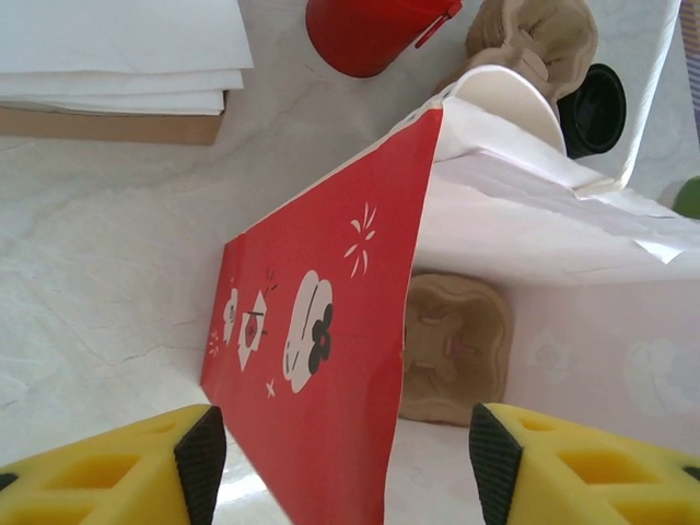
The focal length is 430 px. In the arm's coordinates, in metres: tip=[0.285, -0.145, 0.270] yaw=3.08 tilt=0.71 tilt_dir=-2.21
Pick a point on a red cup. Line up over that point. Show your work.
Red cup: pixel (358, 35)
Going straight down, the gripper lands at: (259, 380)
Offset right in the picture ~ 0.103 m
Offset up in the picture ~ 0.245 m
Picture right, in the arm's axes = (cos(yaw), sin(yaw)) = (cos(3.08), sin(3.08)) = (-0.998, 0.062)
Picture up, in the arm's axes = (-sin(yaw), cos(yaw)) = (-0.062, -0.998)
Move = offset right * picture right + offset up * picture up = 0.103 * (-0.998, 0.062) + 0.245 * (-0.062, -0.998) = (-0.118, -0.238) m
Target = tip + move = (0.285, -0.145) + (-0.118, -0.238) = (0.167, -0.383) m
Length of the move = sqrt((-0.118)**2 + (-0.238)**2) = 0.266 m
Lined up to begin with (within 0.02 m)? 0.266 >= 0.02, so no
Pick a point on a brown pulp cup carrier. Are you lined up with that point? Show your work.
Brown pulp cup carrier: pixel (457, 319)
Going straight down, the gripper lands at: (259, 380)
Offset right in the picture ~ 0.194 m
Offset up in the picture ~ 0.021 m
Picture right, in the arm's axes = (cos(yaw), sin(yaw)) = (cos(3.08), sin(3.08)) = (-0.998, 0.062)
Picture up, in the arm's axes = (-sin(yaw), cos(yaw)) = (-0.062, -0.998)
Move = offset right * picture right + offset up * picture up = 0.194 * (-0.998, 0.062) + 0.021 * (-0.062, -0.998) = (-0.195, -0.009) m
Target = tip + move = (0.285, -0.145) + (-0.195, -0.009) = (0.090, -0.154) m
Length of the move = sqrt((-0.195)**2 + (-0.009)**2) = 0.195 m
Lined up (within 0.02 m)? 0.195 >= 0.02, so no
